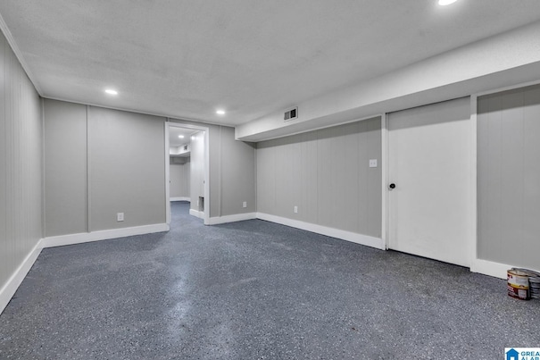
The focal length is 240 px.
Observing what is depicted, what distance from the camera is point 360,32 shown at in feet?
6.58

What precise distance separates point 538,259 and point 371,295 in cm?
173

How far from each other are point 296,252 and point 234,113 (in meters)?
2.84

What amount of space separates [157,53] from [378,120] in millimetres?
3100

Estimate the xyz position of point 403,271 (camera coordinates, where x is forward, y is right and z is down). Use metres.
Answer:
(2.76, 1.56, 1.06)

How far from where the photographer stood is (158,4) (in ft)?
5.47

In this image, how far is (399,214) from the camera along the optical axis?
3.42m

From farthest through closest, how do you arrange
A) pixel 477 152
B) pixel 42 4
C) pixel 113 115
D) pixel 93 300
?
pixel 113 115 > pixel 477 152 > pixel 93 300 > pixel 42 4

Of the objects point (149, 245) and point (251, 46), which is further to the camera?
point (149, 245)

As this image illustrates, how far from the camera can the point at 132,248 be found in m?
3.59

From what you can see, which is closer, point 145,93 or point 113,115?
point 145,93

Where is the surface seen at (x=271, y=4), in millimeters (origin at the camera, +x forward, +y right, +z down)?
(1674, 12, -1266)

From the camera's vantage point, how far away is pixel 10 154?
224 cm

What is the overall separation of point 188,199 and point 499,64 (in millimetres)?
10425

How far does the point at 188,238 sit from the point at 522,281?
168 inches

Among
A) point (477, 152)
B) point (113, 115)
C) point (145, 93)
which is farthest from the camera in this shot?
point (113, 115)

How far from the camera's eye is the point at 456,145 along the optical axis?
2.86 metres

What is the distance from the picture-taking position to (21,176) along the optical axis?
8.54 ft

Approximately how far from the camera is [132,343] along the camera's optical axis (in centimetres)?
156

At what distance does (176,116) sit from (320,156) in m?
3.04

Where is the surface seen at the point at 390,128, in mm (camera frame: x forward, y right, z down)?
(3485, 1786, -771)

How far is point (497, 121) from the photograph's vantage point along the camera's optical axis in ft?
8.34

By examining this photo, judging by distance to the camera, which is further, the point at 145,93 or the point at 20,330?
the point at 145,93
